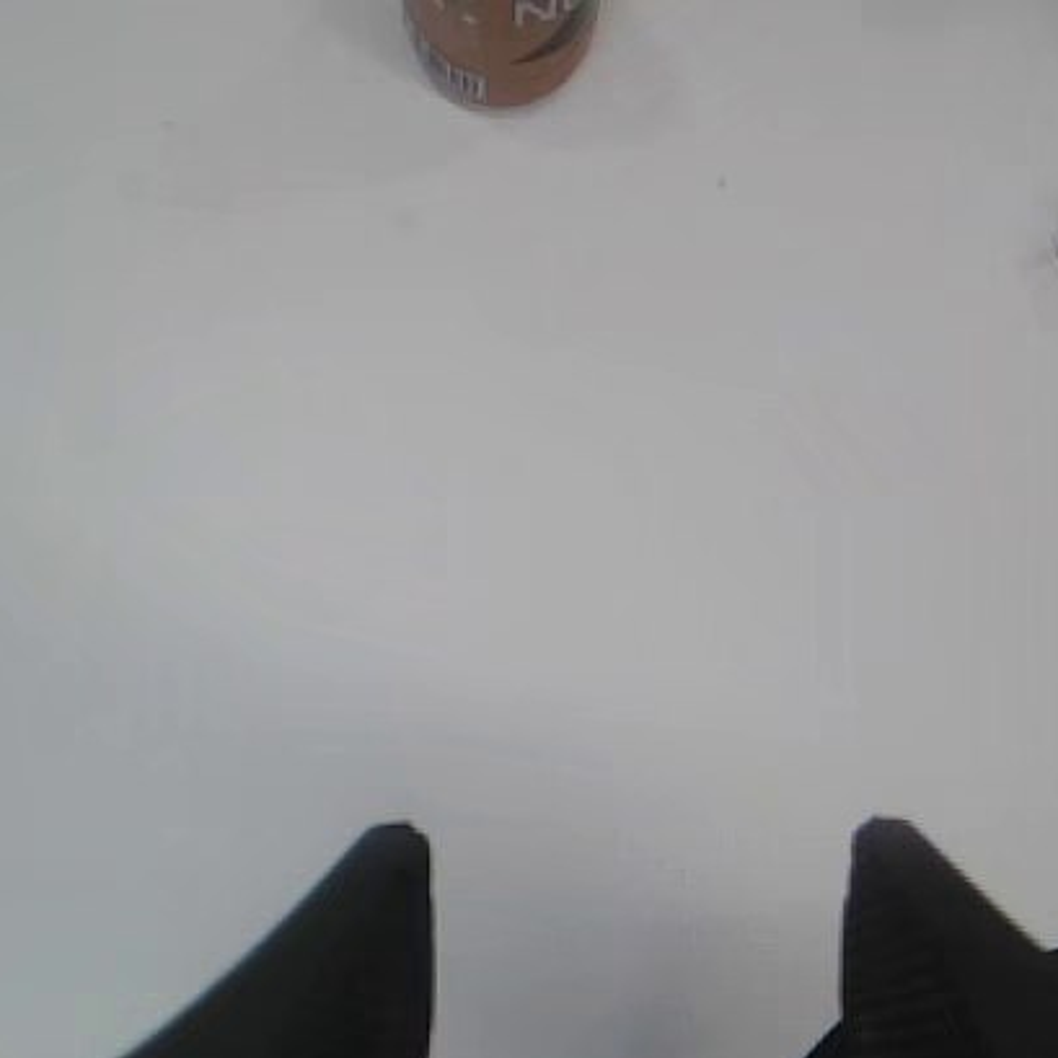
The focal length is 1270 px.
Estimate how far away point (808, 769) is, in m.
0.39
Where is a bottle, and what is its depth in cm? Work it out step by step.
Pixel: (495, 53)
Opposite edges: (417, 54), (585, 54)
Size in pixels = 585 − 417 = 168 px
Physical size ≈ 4.9 cm
Distance = focal length × physical size ÷ size in pixels = 1270 × 4.9 ÷ 168 = 37.0 cm
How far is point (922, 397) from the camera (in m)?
0.40
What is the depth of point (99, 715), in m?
0.37
